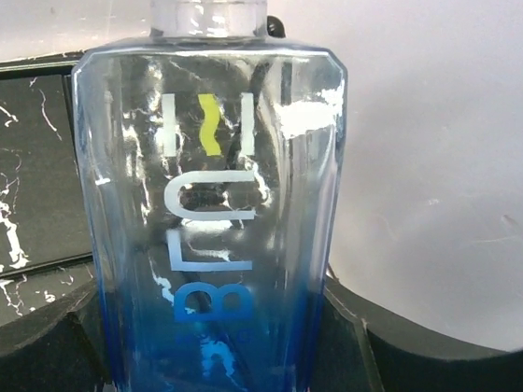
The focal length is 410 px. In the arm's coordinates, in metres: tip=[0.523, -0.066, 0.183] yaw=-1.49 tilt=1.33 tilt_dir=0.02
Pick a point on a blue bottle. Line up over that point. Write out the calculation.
Blue bottle: at (210, 118)
Where the gripper would land: (210, 272)
Offset right in the image ≈ -0.013 m
Offset up in the image ≈ 0.020 m
Image right, in the arm's axes = (cos(yaw), sin(yaw)) = (cos(-1.49), sin(-1.49)) = (0.081, -0.997)
Image up, in the arm's axes = (-sin(yaw), cos(yaw)) = (0.997, 0.081)
Move = offset right × image right + offset up × image up = -0.013 × (0.081, -0.997) + 0.020 × (0.997, 0.081) = (0.019, 0.015) m
New position = tip + move = (0.523, -0.066) + (0.019, 0.015) = (0.542, -0.051) m
Distance to move = √(0.019² + 0.015²) = 0.024 m
Lined up to begin with (within 0.02 m)? 0.024 ≥ 0.02, so no
